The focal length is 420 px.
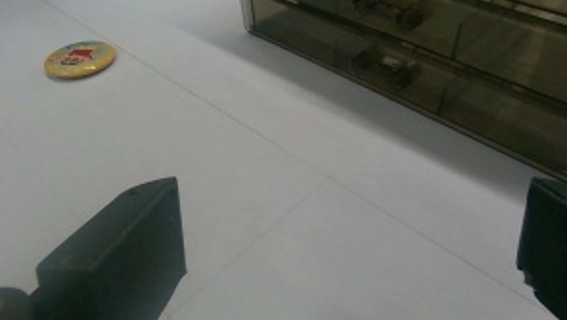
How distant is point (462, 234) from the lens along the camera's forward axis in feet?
0.55

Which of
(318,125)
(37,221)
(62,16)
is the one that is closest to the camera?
(37,221)

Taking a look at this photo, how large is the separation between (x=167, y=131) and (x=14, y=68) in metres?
0.14

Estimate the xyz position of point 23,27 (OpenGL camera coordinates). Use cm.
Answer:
(-19.6, 10.0, -33.3)

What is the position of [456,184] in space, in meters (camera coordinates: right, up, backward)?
(0.081, -0.012, -0.188)

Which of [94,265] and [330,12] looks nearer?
[94,265]

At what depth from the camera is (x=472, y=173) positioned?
0.630 ft

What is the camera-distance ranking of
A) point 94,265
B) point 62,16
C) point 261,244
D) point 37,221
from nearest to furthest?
1. point 94,265
2. point 261,244
3. point 37,221
4. point 62,16

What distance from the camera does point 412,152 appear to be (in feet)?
0.67

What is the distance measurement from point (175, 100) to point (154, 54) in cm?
5.9

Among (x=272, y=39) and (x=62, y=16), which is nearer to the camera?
(x=272, y=39)

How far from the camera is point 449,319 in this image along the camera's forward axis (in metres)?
0.14

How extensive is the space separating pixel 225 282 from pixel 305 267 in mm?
32

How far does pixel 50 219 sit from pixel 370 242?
14.4 cm

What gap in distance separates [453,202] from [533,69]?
65mm

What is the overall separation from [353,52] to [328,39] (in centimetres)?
1.9

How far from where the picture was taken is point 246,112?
239mm

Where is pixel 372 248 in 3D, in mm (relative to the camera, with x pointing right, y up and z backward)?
(37, -36, -169)

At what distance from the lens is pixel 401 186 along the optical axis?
0.19 meters

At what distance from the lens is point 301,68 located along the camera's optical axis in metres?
0.27

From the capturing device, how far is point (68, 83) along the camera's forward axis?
0.898 feet

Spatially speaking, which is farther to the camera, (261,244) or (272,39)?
(272,39)

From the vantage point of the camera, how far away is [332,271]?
0.535 feet
